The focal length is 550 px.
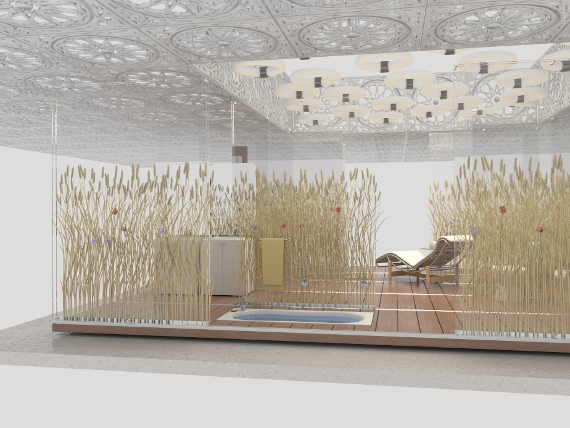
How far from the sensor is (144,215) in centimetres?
588

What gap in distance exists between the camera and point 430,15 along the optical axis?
4.42 metres

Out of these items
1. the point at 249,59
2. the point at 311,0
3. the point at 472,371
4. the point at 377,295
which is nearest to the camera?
the point at 311,0

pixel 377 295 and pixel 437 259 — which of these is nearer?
pixel 377 295

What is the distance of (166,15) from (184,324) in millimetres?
3100

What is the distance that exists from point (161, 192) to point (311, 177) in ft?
6.28

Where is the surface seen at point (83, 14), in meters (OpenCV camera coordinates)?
(-1.61, -1.59, 4.37)

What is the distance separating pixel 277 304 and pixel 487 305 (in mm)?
2640

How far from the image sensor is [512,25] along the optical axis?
4.69 metres

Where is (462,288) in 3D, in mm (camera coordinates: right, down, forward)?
(1699, 715, 5236)

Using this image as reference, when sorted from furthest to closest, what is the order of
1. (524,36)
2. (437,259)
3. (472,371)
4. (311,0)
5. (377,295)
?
(437,259)
(377,295)
(524,36)
(472,371)
(311,0)

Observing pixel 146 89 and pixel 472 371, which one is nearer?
pixel 472 371

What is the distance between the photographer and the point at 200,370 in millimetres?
5056

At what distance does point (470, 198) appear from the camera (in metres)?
5.21

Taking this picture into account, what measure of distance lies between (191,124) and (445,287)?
15.9 ft

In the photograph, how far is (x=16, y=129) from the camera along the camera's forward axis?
10625mm

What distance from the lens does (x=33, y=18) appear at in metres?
4.45

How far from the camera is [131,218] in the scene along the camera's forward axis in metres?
5.91

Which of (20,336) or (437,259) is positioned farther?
(437,259)

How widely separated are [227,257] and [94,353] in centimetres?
269

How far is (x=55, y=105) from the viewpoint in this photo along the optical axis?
239 inches

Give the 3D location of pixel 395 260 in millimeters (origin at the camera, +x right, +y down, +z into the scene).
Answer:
(1962, 830, 9691)

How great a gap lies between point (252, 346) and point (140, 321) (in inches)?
50.3
